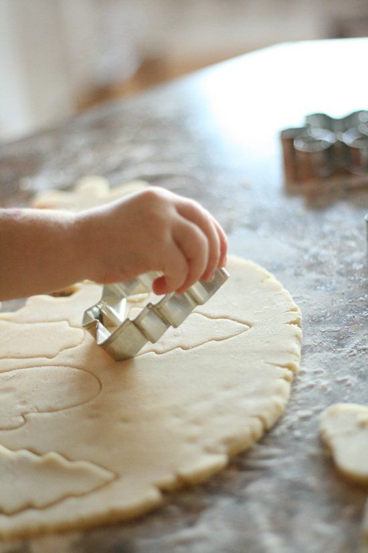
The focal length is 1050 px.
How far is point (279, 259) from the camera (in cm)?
66.2
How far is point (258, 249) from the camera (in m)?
0.682
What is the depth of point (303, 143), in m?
0.789
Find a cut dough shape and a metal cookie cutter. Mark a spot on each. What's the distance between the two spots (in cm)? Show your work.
Cut dough shape: pixel (85, 194), depth ≈ 80.2 cm
Metal cookie cutter: pixel (148, 318), depth ≈ 54.2 cm
Difference in the image plane ≈ 10.2 cm
Depth difference = 80.2 - 54.2 = 26.0 cm
Straight-line distance = √(difference in the image plane² + depth difference²) = √(10.2² + 26.0²) = 27.9 cm
